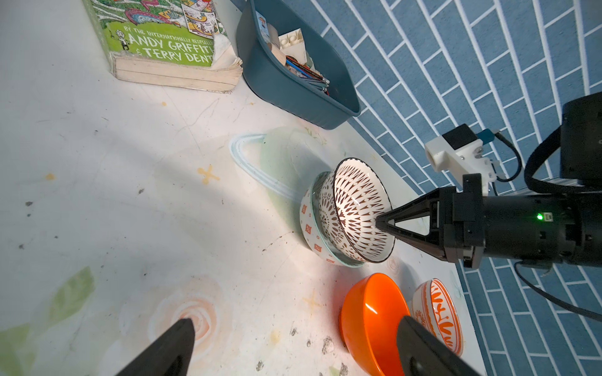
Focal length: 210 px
[request] For alignment with the book near (164, 39), how should the TCP move sideways and vertically in the tool frame? No need to be exact.
[reply] 13 cm to the left, then 13 cm up.
[request] Determine the axial distance between the fingertips and the book near (164, 39). No need to be exact.
[reply] 19 cm.
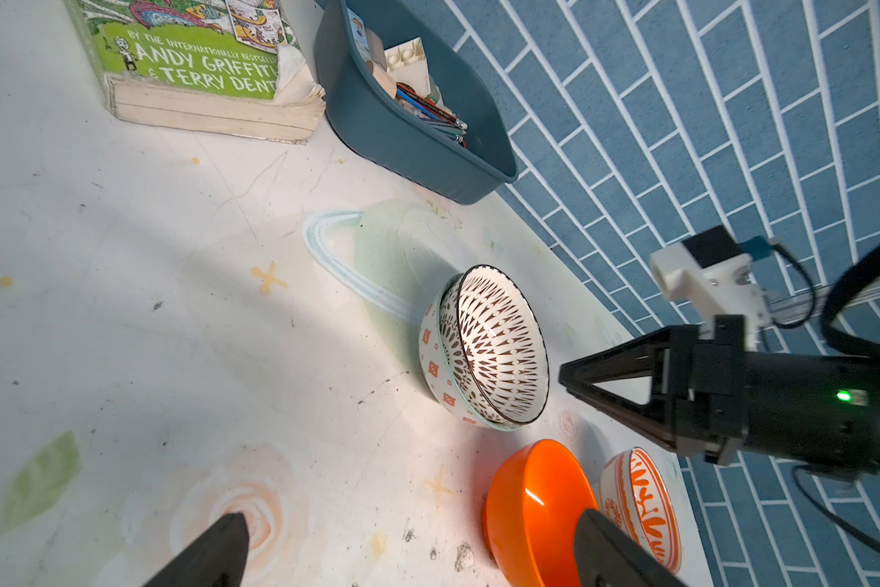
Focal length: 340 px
[request] For alignment with the book near (196, 64), how should the TCP move sideways and vertically in the tool frame? No need to be exact.
[reply] 13 cm to the left, then 13 cm up.
[request] Determine the axial distance between the fingertips and the book near (196, 64). No need to be exact.
[reply] 18 cm.
